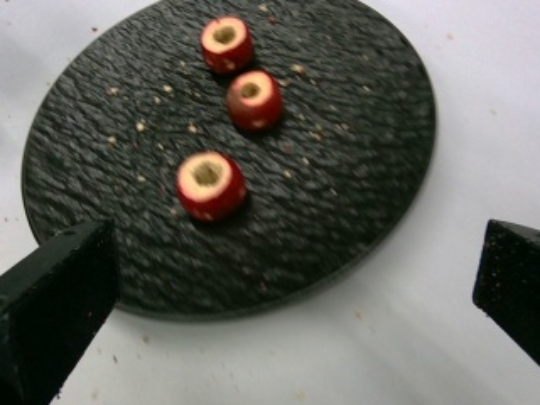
In this photo, does the spot at pixel (426, 265) lie less than 10 in from the point the shot was taken from?
1: No
2: Yes
=> 2
distance camera the spot at pixel (412, 294)
1: 9.8 in
2: 6.1 in
=> 2
What's the extra depth of the spot at pixel (129, 140) beyond the plate at (345, 169)?
1: 0.6 in
2: 1.2 in
=> 2
Estimate how far from the lens the spot at pixel (188, 334) is.
1: 16.3 in
2: 6.2 in
3: 3.8 in
4: 10.1 in
=> 2
20 in: is the spot at pixel (228, 63) farther than that from the camera?
1: Yes
2: No
=> 2
How far is the spot at pixel (280, 323) from where the picture was taken?
1: 6.1 in
2: 3.7 in
3: 16.8 in
4: 10.1 in
=> 1
